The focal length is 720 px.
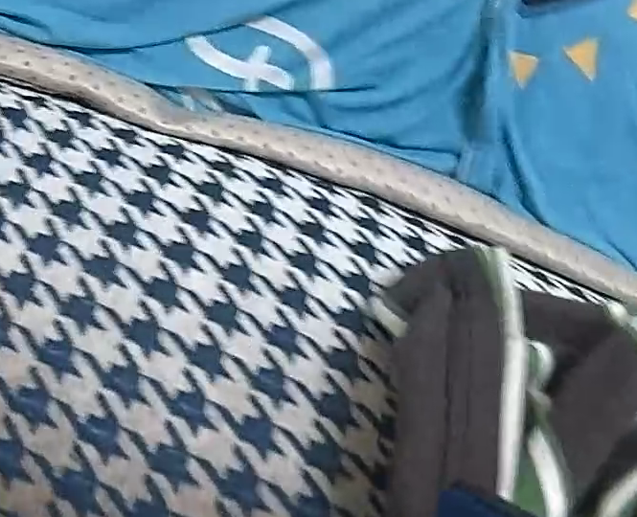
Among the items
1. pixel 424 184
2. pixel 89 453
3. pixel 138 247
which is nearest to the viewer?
pixel 89 453

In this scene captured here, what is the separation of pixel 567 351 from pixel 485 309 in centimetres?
3.3

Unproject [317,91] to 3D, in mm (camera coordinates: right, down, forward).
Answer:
(1, -86, 363)

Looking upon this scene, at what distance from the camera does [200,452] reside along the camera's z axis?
0.746 feet

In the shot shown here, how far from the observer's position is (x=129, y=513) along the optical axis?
20.3cm

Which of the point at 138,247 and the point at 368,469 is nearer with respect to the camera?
the point at 368,469

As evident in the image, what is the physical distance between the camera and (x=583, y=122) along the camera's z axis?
368 millimetres

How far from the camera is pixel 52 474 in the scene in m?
0.201

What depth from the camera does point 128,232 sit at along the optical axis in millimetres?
283

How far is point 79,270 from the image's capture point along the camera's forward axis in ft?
0.857

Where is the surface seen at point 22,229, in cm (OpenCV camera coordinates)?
(-11.6, -1.3, 26.5)

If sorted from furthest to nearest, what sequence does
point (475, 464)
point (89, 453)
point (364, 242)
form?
point (364, 242) → point (89, 453) → point (475, 464)

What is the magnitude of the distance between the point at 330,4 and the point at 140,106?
0.109 metres

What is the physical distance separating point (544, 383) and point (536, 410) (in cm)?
1.4

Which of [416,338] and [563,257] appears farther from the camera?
[563,257]

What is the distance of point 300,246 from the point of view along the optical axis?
31.2 centimetres

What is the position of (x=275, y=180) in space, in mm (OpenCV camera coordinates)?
(-20, -38, 344)

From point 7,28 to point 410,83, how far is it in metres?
0.214

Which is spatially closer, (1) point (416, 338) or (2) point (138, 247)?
(1) point (416, 338)

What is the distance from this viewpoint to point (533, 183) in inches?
14.92

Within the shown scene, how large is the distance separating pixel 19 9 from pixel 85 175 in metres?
0.119

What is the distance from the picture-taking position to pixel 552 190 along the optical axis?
0.383 metres

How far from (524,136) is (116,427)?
0.861 ft
